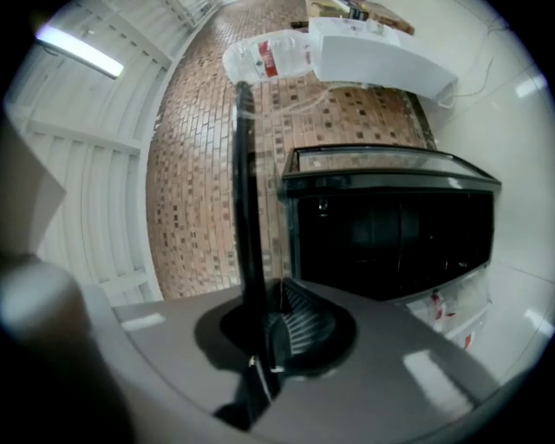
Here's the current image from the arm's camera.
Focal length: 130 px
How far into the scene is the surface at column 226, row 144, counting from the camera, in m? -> 0.749 metres
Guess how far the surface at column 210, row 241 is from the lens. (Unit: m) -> 0.804 metres
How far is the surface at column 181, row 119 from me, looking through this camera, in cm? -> 81.8 centimetres
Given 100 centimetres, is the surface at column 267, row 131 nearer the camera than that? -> Yep
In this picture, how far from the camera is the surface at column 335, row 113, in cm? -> 62.0 centimetres
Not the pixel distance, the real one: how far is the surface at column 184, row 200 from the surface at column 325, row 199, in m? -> 0.959 metres
